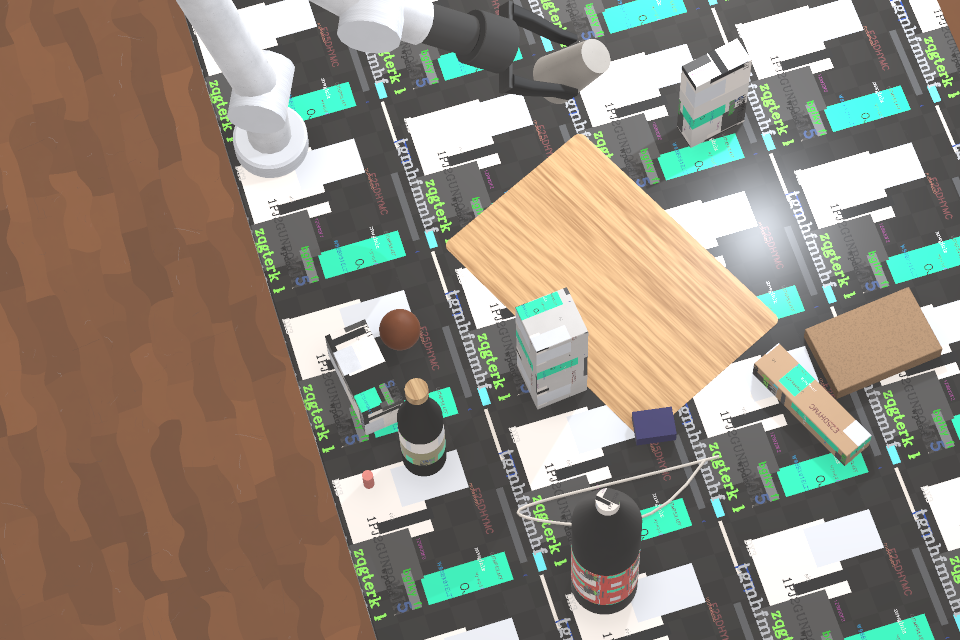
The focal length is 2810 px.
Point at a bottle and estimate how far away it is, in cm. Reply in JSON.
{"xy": [421, 430], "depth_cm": 364.1}
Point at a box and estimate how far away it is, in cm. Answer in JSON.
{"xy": [713, 93], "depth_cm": 385.4}
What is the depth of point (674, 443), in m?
3.787
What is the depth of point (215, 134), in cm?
486.0
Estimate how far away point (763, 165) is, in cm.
395.6
